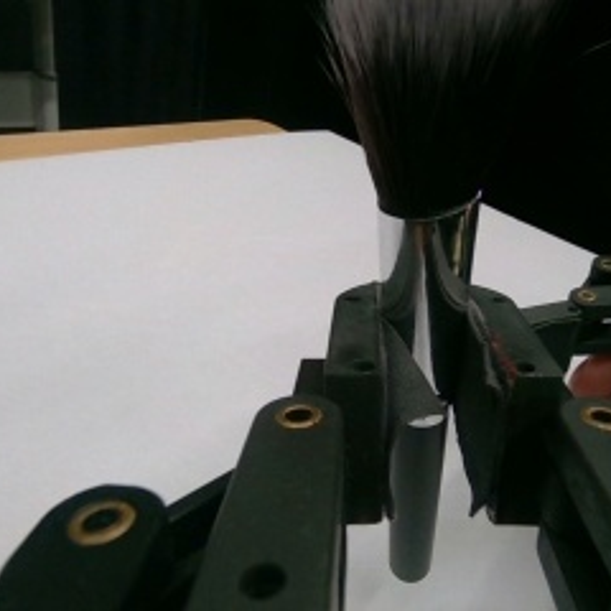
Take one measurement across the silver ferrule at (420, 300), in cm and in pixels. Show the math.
True size ≈ 1.5 cm
Opposite edges: (380, 300), (467, 300)
Size in pixels = 467 - 380 = 87 px
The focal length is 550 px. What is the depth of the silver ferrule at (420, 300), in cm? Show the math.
Depth = focal length * true size / size in pixels = 550 * 1.5 / 87 = 9.5 cm
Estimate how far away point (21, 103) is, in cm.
153.7
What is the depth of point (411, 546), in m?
0.098
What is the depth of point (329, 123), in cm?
155.5
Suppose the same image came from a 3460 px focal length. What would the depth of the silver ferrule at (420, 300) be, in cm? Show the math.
Depth = focal length * true size / size in pixels = 3460 * 1.5 / 87 = 59.7 cm
